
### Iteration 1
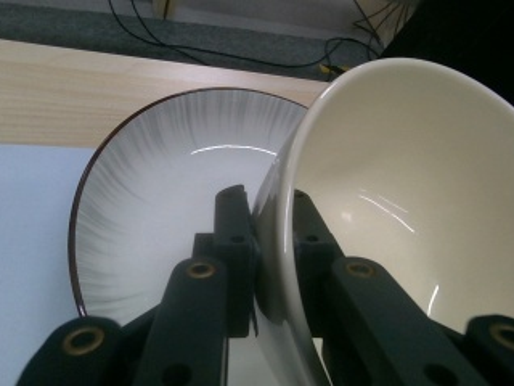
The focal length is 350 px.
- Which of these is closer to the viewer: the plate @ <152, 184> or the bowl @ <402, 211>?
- the bowl

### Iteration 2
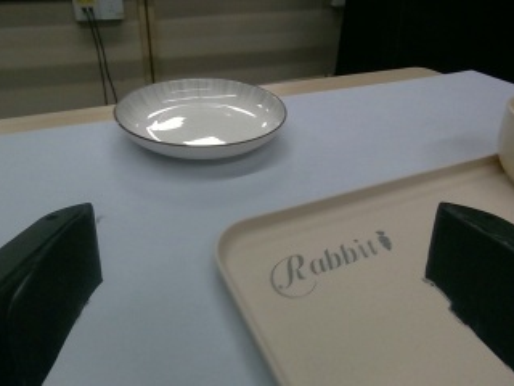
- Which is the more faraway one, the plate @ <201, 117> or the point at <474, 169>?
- the plate @ <201, 117>
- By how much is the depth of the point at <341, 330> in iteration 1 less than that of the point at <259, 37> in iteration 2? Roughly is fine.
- 59 inches
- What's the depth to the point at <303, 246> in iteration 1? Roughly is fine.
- 3 inches
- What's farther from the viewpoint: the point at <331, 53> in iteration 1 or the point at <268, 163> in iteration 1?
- the point at <331, 53> in iteration 1
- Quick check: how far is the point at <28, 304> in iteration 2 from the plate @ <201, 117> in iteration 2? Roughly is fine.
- 14 inches
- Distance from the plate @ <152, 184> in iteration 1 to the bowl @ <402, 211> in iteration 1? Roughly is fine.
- 5 inches
